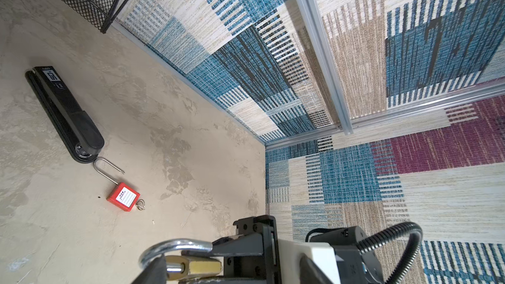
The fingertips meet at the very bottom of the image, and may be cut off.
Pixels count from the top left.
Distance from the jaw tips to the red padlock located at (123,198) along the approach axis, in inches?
approx. 9.6 in

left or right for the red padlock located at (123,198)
left

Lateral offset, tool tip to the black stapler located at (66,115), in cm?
left 26.3 cm

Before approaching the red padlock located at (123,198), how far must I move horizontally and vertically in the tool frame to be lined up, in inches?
left 8.4 in / down 5.5 in

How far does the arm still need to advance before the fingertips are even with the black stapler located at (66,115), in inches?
approx. 9.5 in

